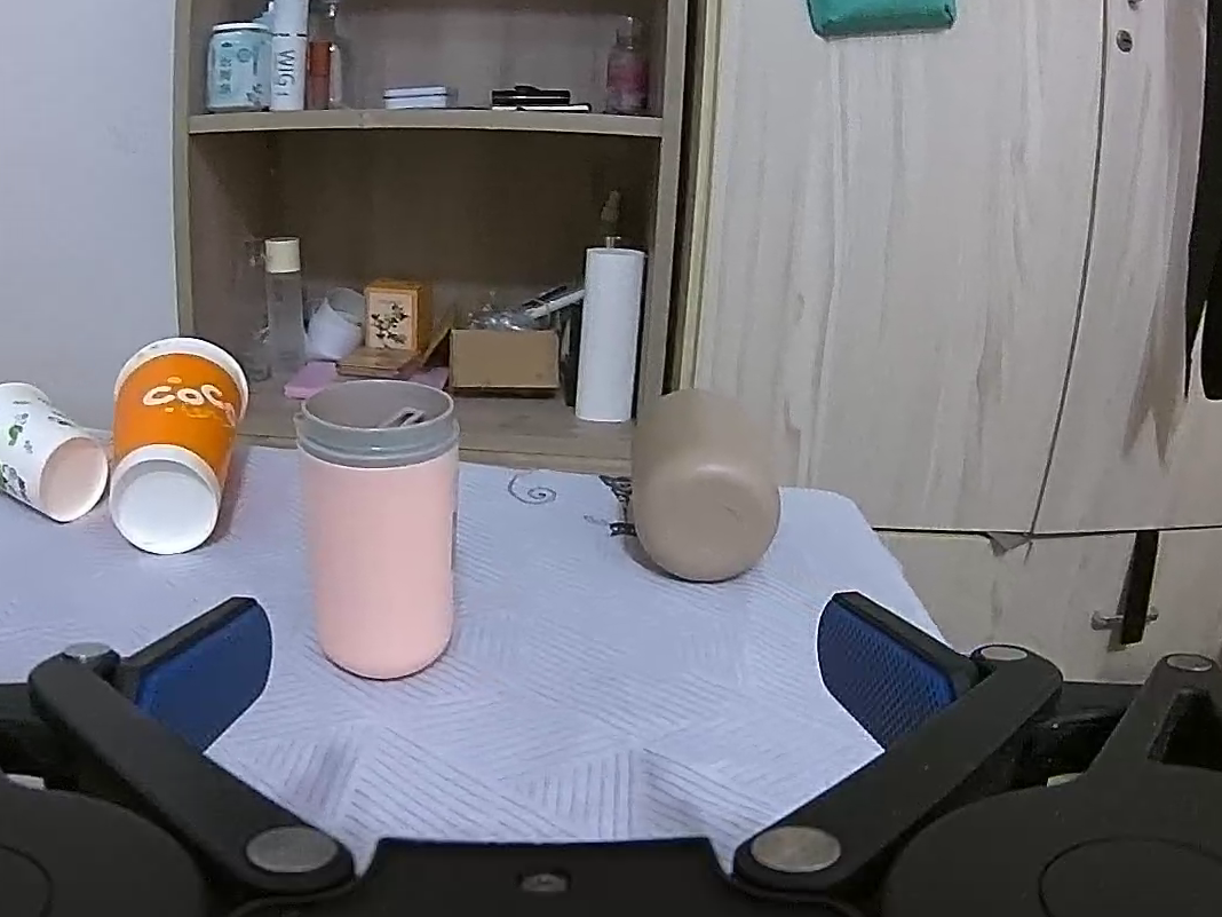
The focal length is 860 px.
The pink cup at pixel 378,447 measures 5.8cm across.
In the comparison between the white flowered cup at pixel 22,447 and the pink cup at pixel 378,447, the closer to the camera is the pink cup.
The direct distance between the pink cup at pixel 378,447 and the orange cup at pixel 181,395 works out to 21.5cm.
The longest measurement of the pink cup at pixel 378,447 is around 12.2cm.
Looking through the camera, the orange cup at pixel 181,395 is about 45.4cm away.
